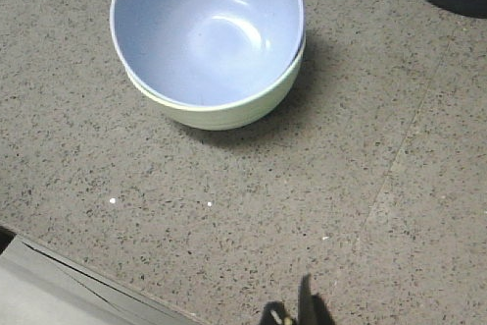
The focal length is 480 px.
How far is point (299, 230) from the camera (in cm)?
33.6
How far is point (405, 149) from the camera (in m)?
0.360
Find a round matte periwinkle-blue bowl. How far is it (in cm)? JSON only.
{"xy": [204, 44], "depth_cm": 38.7}
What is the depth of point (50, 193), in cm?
36.6
